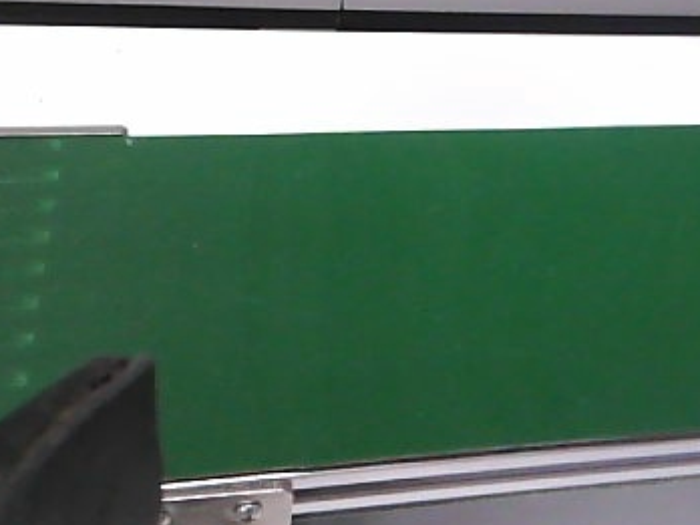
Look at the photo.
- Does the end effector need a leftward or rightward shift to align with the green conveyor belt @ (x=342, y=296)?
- left
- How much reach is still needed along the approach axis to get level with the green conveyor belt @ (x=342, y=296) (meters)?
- 0.205 meters
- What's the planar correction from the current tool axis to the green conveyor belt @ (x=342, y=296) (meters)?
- left by 0.037 meters, down by 0.080 meters
